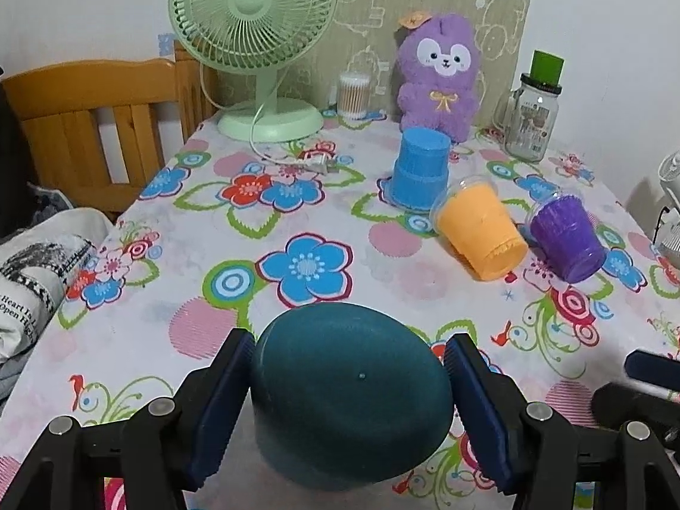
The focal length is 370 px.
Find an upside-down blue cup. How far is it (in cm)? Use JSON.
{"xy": [420, 174], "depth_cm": 37.7}
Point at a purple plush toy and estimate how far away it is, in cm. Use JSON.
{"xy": [437, 75], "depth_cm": 52.9}
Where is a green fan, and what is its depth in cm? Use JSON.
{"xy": [253, 21], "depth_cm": 37.8}
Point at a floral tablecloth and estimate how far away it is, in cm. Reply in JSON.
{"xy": [237, 277], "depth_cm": 30.6}
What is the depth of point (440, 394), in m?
0.100
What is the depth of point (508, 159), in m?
0.561
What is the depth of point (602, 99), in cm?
60.8
